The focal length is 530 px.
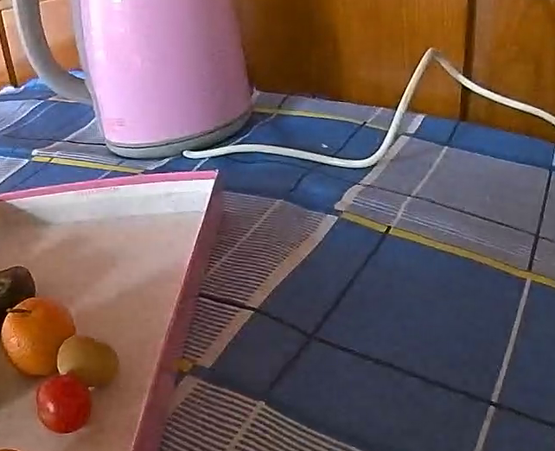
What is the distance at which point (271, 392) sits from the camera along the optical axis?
230 millimetres

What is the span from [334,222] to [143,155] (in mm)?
203

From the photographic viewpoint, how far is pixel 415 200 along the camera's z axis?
36.8 centimetres

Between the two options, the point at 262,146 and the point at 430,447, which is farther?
the point at 262,146

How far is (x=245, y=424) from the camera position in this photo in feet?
0.703

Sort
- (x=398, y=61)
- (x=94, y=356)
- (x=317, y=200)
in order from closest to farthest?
(x=94, y=356)
(x=317, y=200)
(x=398, y=61)

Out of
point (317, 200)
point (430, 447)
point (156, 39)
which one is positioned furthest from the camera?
point (156, 39)

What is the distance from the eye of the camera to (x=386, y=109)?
1.684 ft

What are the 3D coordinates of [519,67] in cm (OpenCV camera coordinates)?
(22.2, -15.8, 45.3)

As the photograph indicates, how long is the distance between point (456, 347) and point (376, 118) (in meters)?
0.293

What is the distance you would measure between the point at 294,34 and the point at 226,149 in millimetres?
202

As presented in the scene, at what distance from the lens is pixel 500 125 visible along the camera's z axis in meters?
0.481

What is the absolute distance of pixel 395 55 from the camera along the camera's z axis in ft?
1.683

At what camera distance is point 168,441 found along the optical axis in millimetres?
211

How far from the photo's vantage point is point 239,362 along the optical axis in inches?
9.68

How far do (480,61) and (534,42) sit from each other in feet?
0.193

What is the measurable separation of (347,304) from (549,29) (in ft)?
1.114

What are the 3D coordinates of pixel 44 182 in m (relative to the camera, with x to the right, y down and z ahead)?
(-0.212, -0.046, 0.456)

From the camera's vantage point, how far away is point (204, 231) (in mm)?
301

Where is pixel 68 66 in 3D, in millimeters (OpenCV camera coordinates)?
(-326, -261, 773)

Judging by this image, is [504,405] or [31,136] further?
[31,136]

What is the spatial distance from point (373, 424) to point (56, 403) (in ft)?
0.450

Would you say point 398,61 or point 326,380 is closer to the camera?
point 326,380
